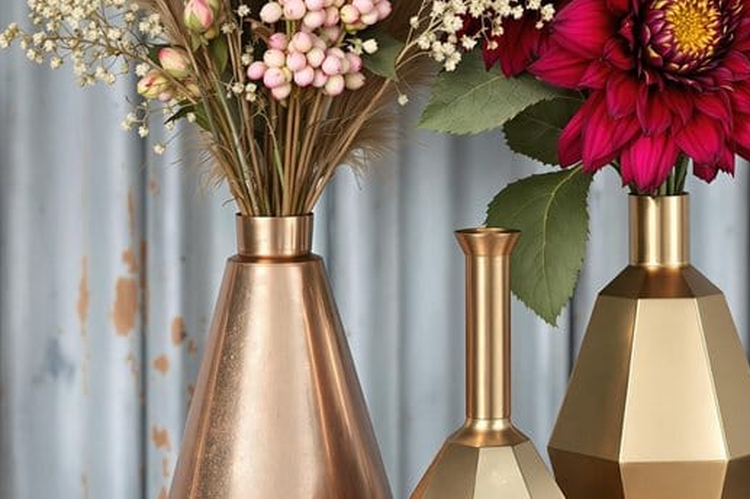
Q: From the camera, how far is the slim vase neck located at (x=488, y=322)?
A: The distance from the camera to the slim vase neck located at (x=488, y=322) is 1.071 m.
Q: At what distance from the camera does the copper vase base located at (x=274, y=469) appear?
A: Along the camera's viewing axis, the copper vase base located at (x=274, y=469) is 1.103 m out.
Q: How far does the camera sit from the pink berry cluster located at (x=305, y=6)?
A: In this image, the depth of the pink berry cluster located at (x=305, y=6) is roughly 1.096 m.
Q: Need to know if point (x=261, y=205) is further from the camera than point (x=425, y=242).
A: no
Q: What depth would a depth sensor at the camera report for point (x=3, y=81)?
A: The picture puts point (x=3, y=81) at a depth of 1.361 m.
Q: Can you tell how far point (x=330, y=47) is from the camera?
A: The range from the camera to point (x=330, y=47) is 1.119 m.
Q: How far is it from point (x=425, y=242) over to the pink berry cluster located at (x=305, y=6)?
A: distance from point (x=425, y=242) to the pink berry cluster located at (x=305, y=6) is roughly 0.300 m
